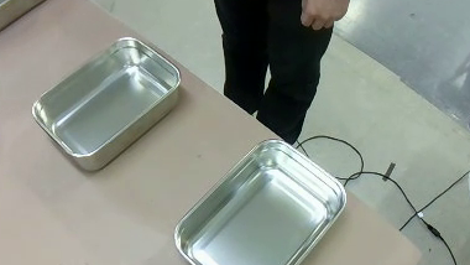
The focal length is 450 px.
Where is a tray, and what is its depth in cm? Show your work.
Position in the image: (247, 234)
Opposite edges: (221, 179), (302, 260)
Size in the image = sqrt((302 - 221)^2 + (260 - 179)^2) = 115 px
Actual size: about 13.2 cm
Depth = focal length * actual size / size in the image = 450 * 13.2 / 115 = 51.7 cm
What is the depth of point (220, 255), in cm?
52.5
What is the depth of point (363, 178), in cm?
158.9
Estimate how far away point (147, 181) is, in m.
0.57
